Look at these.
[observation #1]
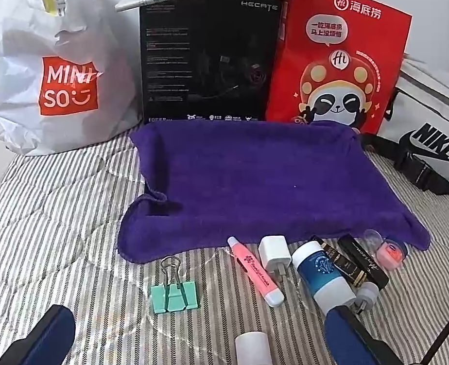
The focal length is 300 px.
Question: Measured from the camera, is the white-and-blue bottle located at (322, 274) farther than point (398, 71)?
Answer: no

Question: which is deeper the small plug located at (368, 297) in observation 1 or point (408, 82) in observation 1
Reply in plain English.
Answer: Ranking the small plug located at (368, 297) in observation 1 and point (408, 82) in observation 1 by depth, the farther comes out as point (408, 82) in observation 1.

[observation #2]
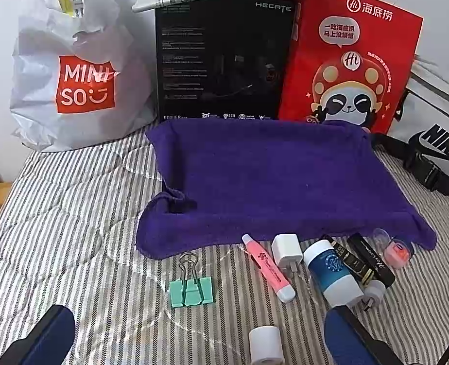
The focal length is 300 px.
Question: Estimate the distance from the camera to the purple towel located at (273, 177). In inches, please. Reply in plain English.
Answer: The purple towel located at (273, 177) is at a depth of 16.5 in.

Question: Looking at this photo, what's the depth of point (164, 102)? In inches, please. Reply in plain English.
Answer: Along the camera's viewing axis, point (164, 102) is 18.9 in out.

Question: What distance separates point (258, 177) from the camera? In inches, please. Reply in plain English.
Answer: From the lens, point (258, 177) is about 16.4 in away.

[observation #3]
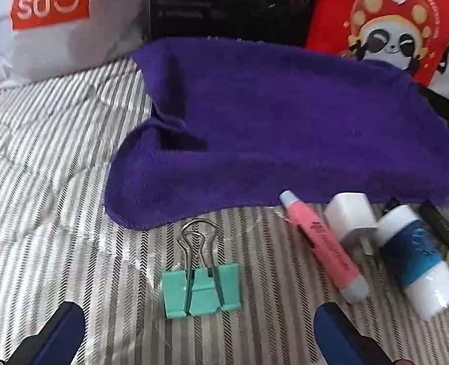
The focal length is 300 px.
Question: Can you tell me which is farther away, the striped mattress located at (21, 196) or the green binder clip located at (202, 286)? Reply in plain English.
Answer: Checking the striped mattress located at (21, 196) against the green binder clip located at (202, 286), the farther from the camera turns out to be the striped mattress.

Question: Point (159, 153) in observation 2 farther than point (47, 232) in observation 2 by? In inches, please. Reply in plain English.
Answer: The depth offset of point (159, 153) in observation 2 relative to point (47, 232) in observation 2 is 3.1 in.

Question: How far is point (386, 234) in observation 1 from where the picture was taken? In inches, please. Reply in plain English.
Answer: The camera sees point (386, 234) in observation 1 at a depth of 13.7 in.

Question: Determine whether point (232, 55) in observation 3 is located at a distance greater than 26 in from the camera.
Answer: no

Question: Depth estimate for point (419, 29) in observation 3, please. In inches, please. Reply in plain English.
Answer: The range from the camera to point (419, 29) in observation 3 is 12.8 in.

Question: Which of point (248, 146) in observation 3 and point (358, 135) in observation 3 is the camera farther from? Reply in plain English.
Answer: Checking point (248, 146) in observation 3 against point (358, 135) in observation 3, the farther from the camera turns out to be point (358, 135) in observation 3.

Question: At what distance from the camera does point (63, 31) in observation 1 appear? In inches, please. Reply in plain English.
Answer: The picture puts point (63, 31) in observation 1 at a depth of 10.9 in.

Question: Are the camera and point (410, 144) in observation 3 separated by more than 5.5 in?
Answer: yes

